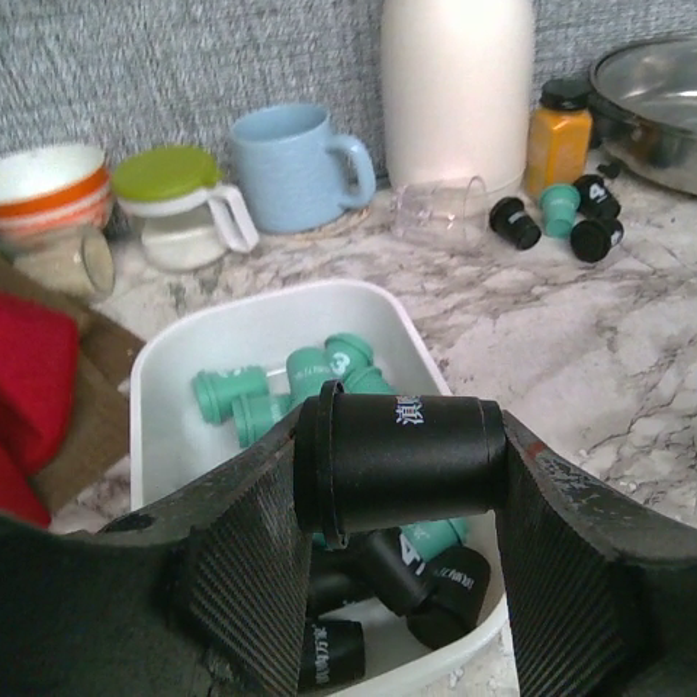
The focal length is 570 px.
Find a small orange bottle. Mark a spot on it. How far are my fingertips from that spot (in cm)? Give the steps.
Where the fingertips would meet: pixel (389, 419), depth ≈ 15.0 cm
Small orange bottle: pixel (561, 127), depth ≈ 48.8 cm
Forward = object depth − fingertip depth = 48.8 − 15.0 = 33.8 cm
Right of the fingertips ≈ 13.4 cm
Down from the fingertips ≈ -21.1 cm
Total distance = √(forward² + right² + down²) = √(33.8² + 13.4² + (-21.1)²) = 42.0 cm
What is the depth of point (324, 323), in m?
0.387
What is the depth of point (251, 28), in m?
0.518
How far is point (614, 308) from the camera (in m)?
0.441
